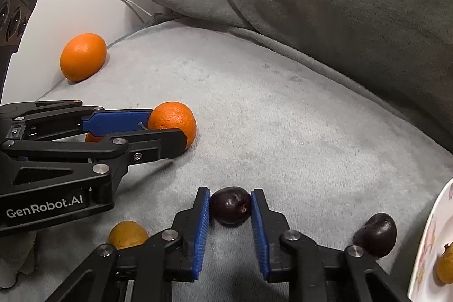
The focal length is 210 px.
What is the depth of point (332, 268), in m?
0.062
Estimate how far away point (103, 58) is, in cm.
24.9
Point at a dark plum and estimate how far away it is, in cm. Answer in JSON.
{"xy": [230, 203], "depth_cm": 11.1}
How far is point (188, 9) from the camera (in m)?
0.267
